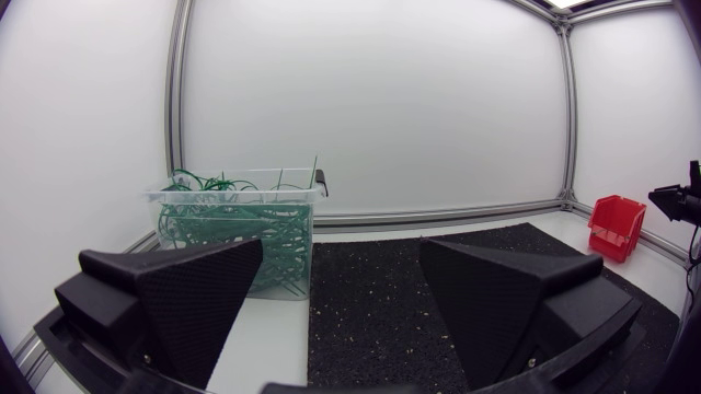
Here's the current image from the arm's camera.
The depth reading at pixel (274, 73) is fifty-six centimetres.
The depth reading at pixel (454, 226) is sixty-three centimetres.
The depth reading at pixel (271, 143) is sixty centimetres.
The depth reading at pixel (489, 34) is fifty-eight centimetres.
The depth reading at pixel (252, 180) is forty-four centimetres.
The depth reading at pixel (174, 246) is thirty centimetres.
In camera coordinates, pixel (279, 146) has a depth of sixty centimetres.
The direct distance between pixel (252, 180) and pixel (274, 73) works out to twenty-nine centimetres.
